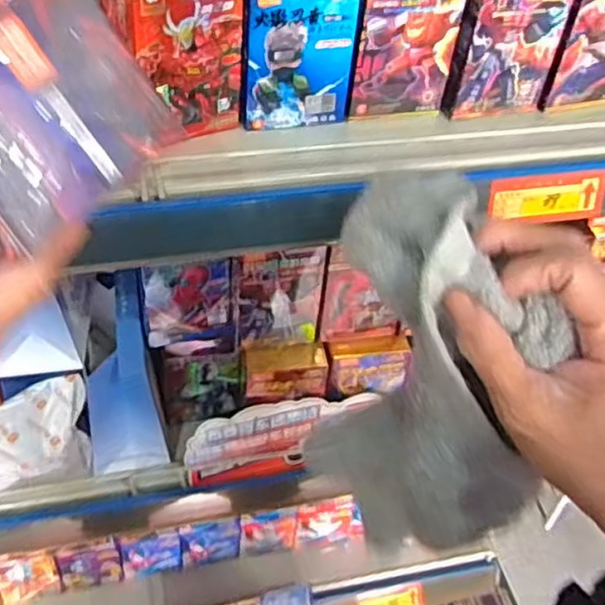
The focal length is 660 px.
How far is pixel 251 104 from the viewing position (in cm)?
43.5

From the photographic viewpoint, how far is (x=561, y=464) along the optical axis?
29.3cm

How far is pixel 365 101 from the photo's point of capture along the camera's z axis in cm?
45.7

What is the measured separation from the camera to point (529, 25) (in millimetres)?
442

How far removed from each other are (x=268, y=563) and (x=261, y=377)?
46.7cm

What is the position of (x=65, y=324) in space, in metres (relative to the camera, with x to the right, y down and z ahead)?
(-0.183, 0.009, 0.511)

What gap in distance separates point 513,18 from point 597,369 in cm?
27.3

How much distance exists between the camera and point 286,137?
46.0 centimetres

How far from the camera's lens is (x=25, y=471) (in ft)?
1.97

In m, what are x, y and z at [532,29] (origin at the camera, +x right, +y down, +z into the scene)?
(0.162, -0.197, 0.446)

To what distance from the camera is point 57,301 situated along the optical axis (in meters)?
0.50

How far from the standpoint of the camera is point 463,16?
0.43m

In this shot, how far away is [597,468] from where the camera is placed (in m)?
0.29

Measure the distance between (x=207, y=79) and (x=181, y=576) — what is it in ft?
2.48

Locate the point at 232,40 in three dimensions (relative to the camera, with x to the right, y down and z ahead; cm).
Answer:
(-4.6, -17.1, 39.5)
